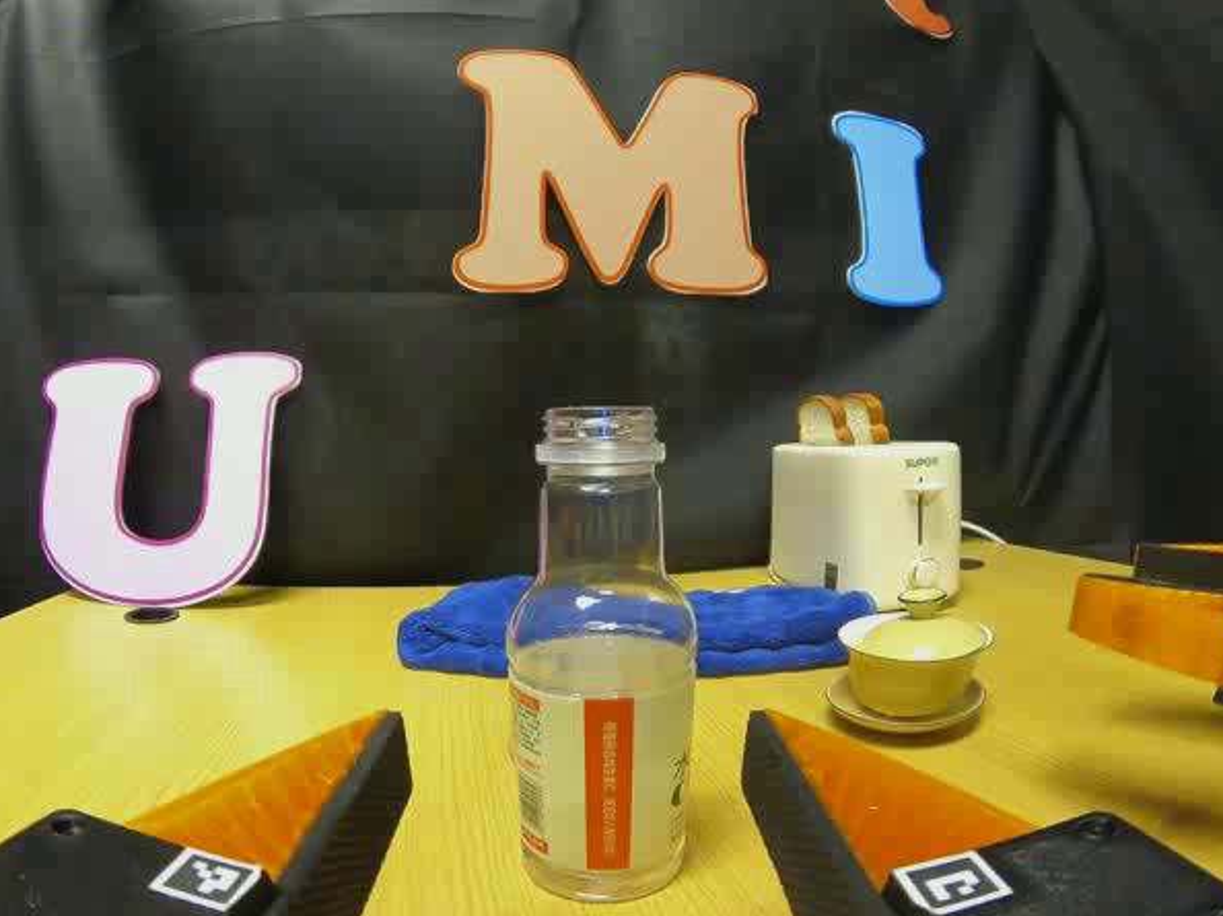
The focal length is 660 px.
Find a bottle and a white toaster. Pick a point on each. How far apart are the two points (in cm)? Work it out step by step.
Bottle: at (598, 637), depth ≈ 17.7 cm
White toaster: at (863, 499), depth ≈ 49.3 cm
Difference across the image ≈ 22.0 cm
Depth difference = 49.3 − 17.7 = 31.6 cm
Straight-line distance = √(difference across the image² + depth difference²) = √(22.0² + 31.6²) = 38.5 cm
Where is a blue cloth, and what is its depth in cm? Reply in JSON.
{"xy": [762, 626], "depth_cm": 41.3}
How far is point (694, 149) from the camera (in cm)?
67.0
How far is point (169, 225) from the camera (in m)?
0.582
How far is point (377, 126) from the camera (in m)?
0.611
